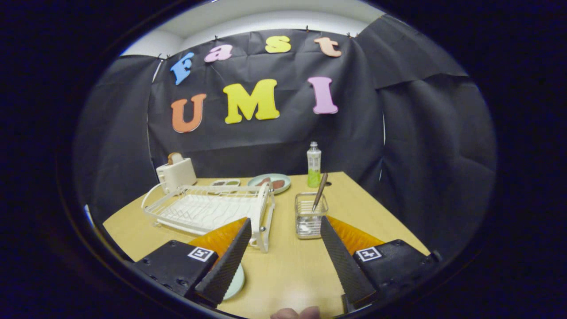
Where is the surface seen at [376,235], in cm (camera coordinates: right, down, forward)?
(21.4, 20.2, 24.9)

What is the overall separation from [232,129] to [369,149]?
929 millimetres

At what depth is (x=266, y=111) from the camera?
0.832 m

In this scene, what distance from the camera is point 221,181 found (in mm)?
724

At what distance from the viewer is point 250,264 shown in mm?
207

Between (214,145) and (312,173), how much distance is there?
670mm

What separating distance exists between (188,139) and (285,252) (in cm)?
98.2

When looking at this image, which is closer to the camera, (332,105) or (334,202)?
(334,202)

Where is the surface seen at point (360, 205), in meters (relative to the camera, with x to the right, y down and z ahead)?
(0.238, 0.161, 0.402)

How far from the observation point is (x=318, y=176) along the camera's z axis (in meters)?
0.599

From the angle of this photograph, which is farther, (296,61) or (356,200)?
(296,61)

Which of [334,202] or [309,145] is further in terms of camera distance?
[309,145]

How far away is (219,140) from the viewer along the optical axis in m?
0.846

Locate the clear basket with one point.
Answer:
(310, 221)

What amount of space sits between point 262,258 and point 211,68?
1222 millimetres

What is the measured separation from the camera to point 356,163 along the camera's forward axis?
0.900 m

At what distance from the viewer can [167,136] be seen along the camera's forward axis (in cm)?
77.9

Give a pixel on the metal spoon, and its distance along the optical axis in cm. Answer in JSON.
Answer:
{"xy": [320, 191], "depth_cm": 33.6}

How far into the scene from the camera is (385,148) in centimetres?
82.0
